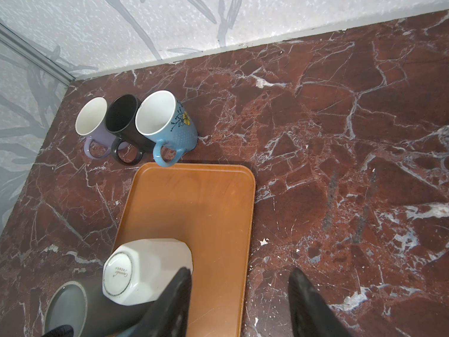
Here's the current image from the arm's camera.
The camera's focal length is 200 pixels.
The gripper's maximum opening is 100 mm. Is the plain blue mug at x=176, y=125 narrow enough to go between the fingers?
Yes.

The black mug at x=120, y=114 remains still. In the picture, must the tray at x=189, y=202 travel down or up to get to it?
Up.

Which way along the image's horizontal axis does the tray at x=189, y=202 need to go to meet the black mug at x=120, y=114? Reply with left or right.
Left.

